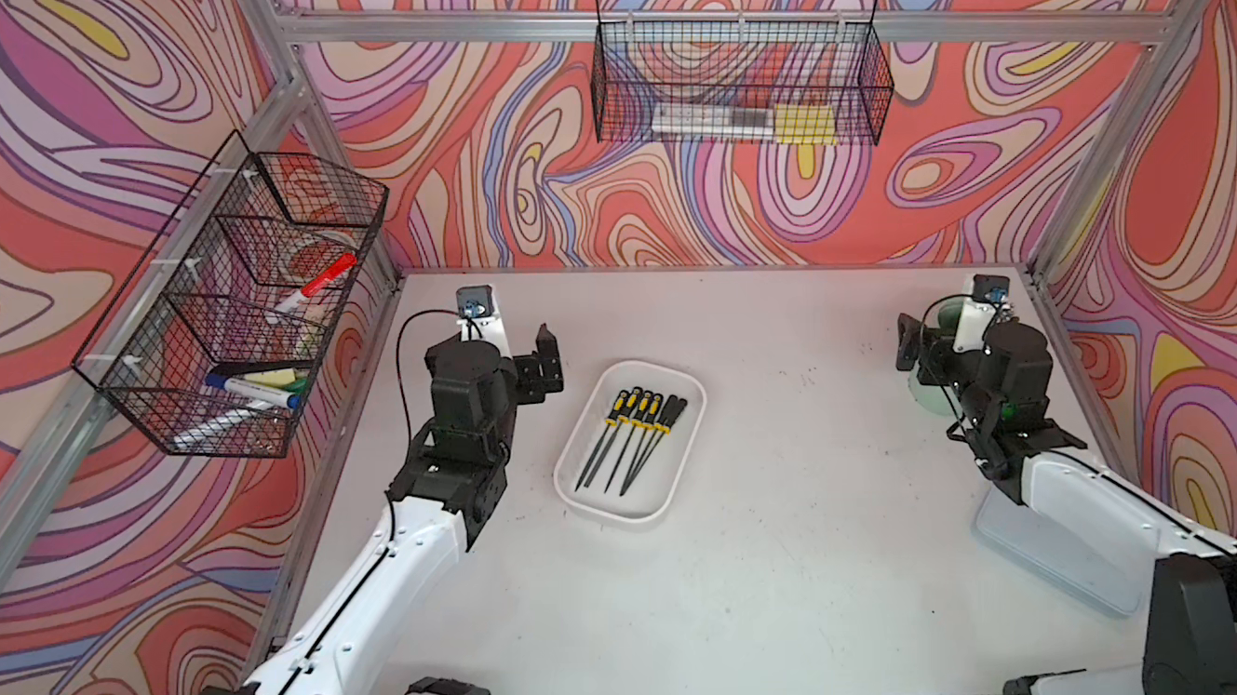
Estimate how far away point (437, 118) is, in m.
1.037
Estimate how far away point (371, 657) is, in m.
0.459
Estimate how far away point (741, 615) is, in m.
0.852
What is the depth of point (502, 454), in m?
0.652
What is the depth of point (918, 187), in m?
1.152
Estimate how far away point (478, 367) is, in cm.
60.5
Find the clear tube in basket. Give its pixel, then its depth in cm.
(757, 121), 83.2 cm
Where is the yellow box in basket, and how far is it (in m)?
(821, 121), 0.931 m
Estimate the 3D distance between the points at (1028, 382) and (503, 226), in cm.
87.5
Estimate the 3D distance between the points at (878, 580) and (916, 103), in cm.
69.5
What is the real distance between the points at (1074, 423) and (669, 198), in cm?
73.1
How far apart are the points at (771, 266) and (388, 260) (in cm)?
69.2
